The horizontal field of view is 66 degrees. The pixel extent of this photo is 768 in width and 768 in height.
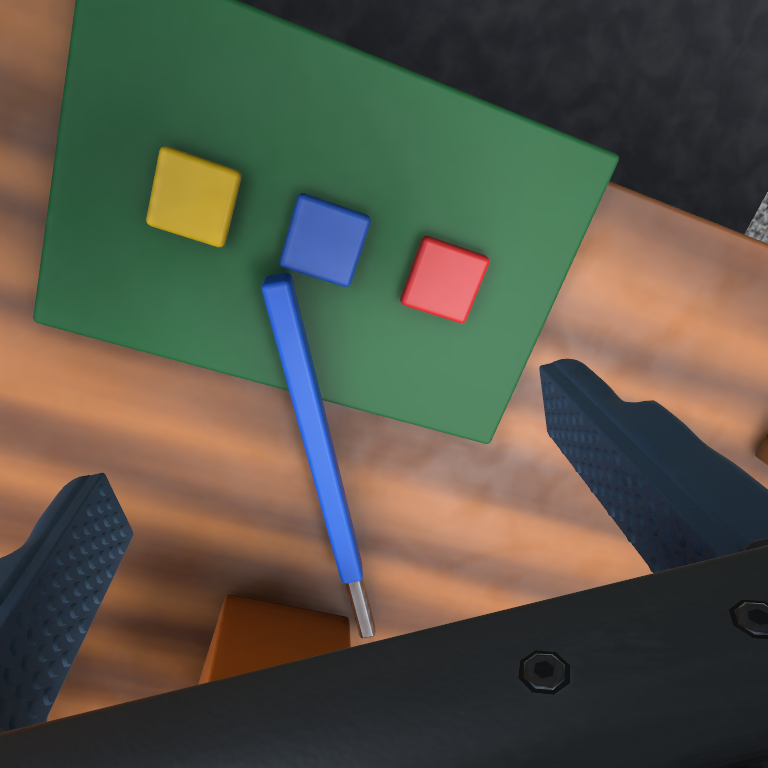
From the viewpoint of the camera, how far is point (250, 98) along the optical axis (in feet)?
0.616

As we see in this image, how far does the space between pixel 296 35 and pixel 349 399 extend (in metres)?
0.125

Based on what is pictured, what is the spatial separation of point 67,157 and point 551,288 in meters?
0.172

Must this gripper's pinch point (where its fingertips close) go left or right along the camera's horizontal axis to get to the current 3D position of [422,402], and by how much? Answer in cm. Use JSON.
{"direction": "right", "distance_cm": 2.9}

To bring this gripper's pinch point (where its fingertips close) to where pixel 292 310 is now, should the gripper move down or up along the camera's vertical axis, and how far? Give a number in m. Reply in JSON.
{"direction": "up", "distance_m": 0.042}

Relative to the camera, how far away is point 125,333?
213 mm

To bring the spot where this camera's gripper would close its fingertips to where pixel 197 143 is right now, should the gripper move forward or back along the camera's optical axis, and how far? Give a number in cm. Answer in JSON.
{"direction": "forward", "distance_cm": 4.0}

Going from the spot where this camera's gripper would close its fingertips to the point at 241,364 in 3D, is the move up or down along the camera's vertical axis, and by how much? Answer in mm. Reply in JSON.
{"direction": "up", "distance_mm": 25}

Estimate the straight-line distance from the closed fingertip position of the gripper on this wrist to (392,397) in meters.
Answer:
0.085

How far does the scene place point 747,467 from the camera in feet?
0.897

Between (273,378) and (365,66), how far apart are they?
0.112 m

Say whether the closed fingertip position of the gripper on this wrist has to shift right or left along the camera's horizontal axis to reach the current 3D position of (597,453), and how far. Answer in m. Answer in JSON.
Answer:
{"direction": "right", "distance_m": 0.056}

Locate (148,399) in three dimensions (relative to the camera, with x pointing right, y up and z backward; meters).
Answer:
(-0.093, -0.006, -0.232)

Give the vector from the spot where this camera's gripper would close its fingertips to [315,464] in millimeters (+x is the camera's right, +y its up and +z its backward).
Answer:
(-13, -14, -79)

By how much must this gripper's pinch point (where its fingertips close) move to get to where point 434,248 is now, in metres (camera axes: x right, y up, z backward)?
(0.031, 0.065, -0.055)

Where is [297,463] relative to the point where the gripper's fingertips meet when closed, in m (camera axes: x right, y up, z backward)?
(-0.023, -0.016, -0.098)

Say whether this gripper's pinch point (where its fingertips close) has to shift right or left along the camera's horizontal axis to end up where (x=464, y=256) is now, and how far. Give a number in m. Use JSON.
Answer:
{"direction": "right", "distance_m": 0.042}

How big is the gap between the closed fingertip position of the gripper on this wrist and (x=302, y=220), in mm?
87

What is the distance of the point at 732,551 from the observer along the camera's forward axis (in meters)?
0.080

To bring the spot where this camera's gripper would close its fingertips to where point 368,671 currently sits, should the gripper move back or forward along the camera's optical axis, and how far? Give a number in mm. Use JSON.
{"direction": "back", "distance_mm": 92}
